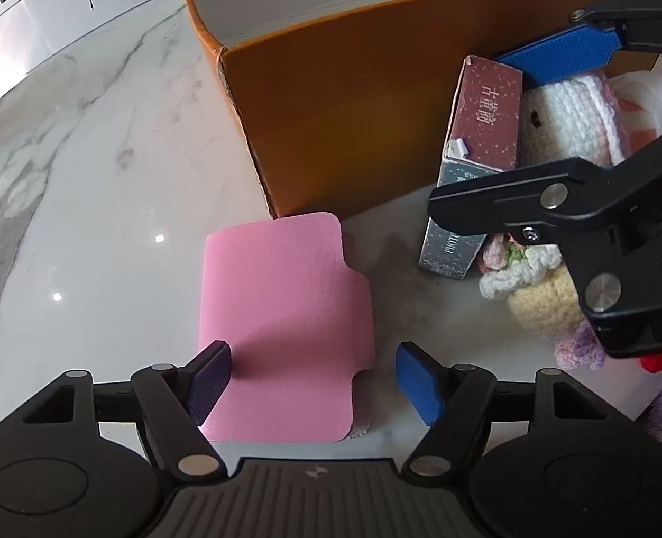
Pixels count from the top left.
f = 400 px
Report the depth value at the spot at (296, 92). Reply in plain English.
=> Depth: 123 millimetres.
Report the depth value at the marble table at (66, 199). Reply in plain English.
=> Depth: 237 millimetres.
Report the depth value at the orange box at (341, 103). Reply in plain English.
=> Depth: 135 millimetres.
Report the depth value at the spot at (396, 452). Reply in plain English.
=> Depth: 158 millimetres.
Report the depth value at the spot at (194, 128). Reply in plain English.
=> Depth: 247 millimetres.
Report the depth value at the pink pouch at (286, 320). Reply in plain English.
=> Depth: 158 millimetres.
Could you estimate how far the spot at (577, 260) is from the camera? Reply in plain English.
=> Approximately 72 millimetres.
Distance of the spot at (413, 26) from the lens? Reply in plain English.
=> About 113 millimetres.
